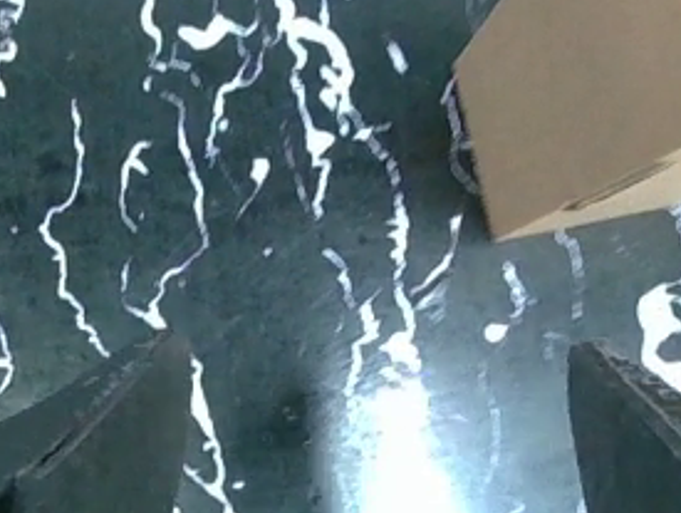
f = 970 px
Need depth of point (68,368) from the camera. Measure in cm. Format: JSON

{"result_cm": 29.0}

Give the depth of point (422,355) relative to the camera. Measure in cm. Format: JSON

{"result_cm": 30.3}

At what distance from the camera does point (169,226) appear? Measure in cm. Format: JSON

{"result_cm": 30.0}

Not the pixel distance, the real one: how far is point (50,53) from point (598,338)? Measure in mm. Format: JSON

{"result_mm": 196}

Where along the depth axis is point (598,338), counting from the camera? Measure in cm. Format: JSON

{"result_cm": 31.1}

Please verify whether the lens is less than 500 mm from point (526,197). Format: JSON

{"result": true}

